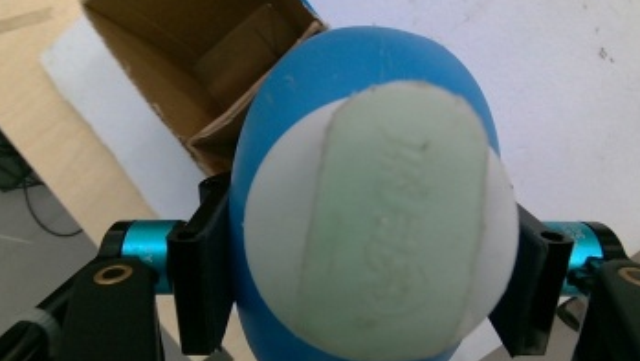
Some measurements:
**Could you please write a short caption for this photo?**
A gripper holds a rounded blue and white object with a pale green piece on top, near an open cardboard box.

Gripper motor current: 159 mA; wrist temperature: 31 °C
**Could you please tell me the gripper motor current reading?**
The gripper motor current is 159 mA.

**Is the spot at [30, 209] nearer the camera than the point near [380, 237], or is it the reverse?**
the point near [380, 237]

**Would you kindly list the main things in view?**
Blue and white rounded object, pale green piece, cardboard box, black gripper jaws, white sheet

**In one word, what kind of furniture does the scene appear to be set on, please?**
Table

**How far is the point near [380, 237] located from the spot at [628, 33]?**
404 millimeters

